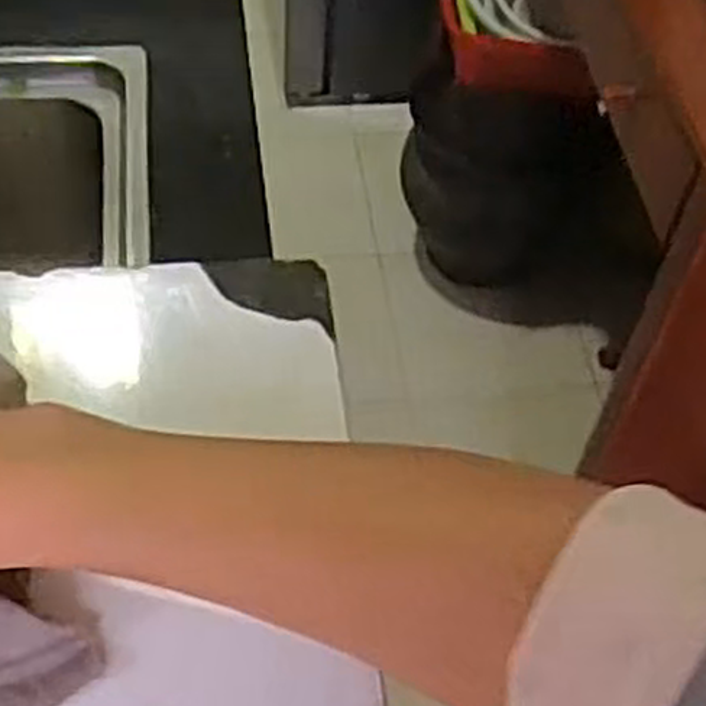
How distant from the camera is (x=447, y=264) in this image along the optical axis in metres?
1.761

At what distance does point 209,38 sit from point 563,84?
0.699m

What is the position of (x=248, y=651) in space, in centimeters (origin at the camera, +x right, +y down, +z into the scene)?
(-3.2, 9.1, 33.5)

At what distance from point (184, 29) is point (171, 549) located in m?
0.718

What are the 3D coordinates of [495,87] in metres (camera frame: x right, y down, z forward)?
(0.196, -0.361, 1.552)

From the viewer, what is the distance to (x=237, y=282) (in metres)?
0.438

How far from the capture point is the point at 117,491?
0.309m

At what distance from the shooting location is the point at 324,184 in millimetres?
2074

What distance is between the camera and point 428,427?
63.63 inches

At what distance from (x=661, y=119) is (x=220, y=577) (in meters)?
0.809

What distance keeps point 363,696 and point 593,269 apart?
1370 millimetres

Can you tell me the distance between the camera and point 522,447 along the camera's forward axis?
1575 mm

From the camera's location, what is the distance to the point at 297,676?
0.332m

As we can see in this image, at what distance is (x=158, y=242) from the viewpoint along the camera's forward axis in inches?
31.14

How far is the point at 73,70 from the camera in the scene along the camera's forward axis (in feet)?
3.035

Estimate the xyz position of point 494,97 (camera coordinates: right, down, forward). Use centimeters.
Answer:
(19.6, -35.0, 156.4)
